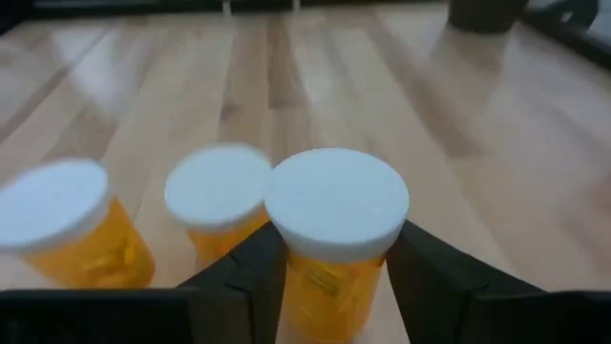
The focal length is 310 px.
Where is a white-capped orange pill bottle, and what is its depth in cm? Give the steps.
Location: (336, 195)
Endpoints: (271, 220), (382, 262)
Apparent span = sqrt((382 - 271)^2 + (262 - 220)^2) = 119 px
True span ≈ 3.6 cm
Distance from the camera = focal length * true span / apparent span = 310 * 3.6 / 119 = 9.4 cm
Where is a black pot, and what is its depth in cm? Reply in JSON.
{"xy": [478, 15], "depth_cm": 38.5}
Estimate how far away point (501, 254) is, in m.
0.18
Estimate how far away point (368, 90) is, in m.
0.31
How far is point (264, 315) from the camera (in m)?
0.07
